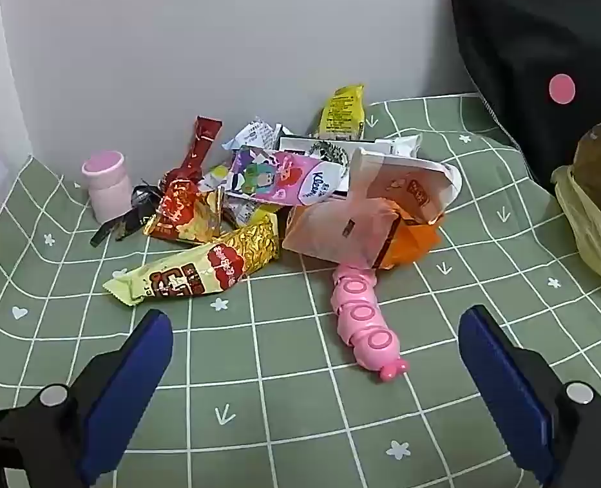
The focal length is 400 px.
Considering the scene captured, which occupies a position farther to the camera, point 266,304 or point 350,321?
point 266,304

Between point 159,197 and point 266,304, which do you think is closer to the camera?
point 266,304

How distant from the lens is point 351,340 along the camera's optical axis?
258mm

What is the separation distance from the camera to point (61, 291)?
316mm

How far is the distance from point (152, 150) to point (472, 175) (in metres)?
0.357

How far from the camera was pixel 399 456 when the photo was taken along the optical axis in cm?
20.4

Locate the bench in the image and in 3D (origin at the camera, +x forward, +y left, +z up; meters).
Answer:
(292,444), at (0.215, 0.005, -0.120)

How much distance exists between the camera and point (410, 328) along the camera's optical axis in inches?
11.08

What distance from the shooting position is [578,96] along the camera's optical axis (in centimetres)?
34.3

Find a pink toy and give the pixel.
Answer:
[366, 325]

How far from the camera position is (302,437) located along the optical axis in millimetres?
220

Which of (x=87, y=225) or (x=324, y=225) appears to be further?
(x=87, y=225)

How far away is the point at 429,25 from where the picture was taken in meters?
0.400

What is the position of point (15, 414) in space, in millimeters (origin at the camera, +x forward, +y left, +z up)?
(62, 61, -38)

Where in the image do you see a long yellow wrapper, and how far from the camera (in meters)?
(196, 273), 0.298 meters

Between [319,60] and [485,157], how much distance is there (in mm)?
211

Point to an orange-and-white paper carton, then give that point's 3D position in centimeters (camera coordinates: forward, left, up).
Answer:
[382, 212], at (26.5, -5.6, 2.1)

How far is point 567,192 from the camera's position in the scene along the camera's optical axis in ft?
1.057

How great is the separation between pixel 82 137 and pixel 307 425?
15.50 inches

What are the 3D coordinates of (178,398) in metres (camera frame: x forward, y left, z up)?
(0.241, 0.081, -0.103)

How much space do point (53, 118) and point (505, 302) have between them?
50.6 cm

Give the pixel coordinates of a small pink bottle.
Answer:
[105, 183]
